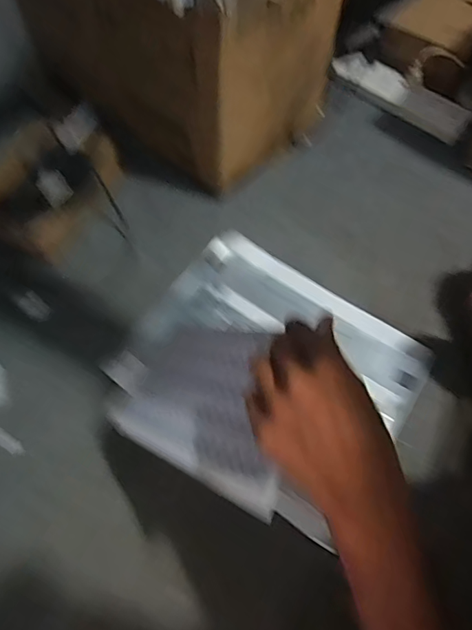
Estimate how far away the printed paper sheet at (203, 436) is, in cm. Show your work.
Edges: (260, 330), (261, 521)
Physical span ≈ 17.1 cm
Span in pixels = √((261 − 260)² + (521 − 330)²) = 191 px
Focal length ≈ 470 px
Depth = focal length × physical span / span in pixels = 470 × 17.1 / 191 = 42.1 cm
